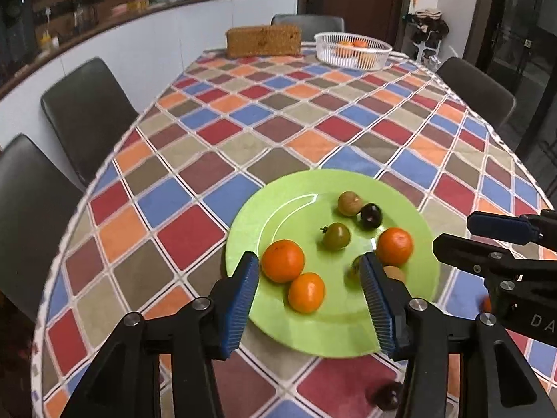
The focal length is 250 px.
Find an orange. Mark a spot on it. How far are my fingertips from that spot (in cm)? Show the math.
Where the fingertips would meet: pixel (308, 259), depth ≈ 13.1 cm
Orange: pixel (284, 258), depth ≈ 20.9 cm
Forward = object depth − fingertip depth = 20.9 − 13.1 = 7.8 cm
Right of the fingertips ≈ -2.2 cm
Down from the fingertips ≈ 2.0 cm
Distance = √(forward² + right² + down²) = √(7.8² + (-2.2)² + 2.0²) = 8.3 cm
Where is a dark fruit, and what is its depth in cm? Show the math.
Location: (371, 213)
Edge pixels: (371, 203), (371, 229)
Apparent span = 229 − 203 = 26 px
Real span ≈ 2.9 cm
Depth = focal length × real span / apparent span = 250 × 2.9 / 26 = 27.9 cm
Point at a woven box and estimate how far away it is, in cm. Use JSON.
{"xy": [279, 39], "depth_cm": 70.2}
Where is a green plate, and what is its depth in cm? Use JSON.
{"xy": [297, 203], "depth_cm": 28.7}
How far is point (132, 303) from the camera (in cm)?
19.3
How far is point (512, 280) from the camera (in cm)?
7.5
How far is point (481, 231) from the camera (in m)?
0.153
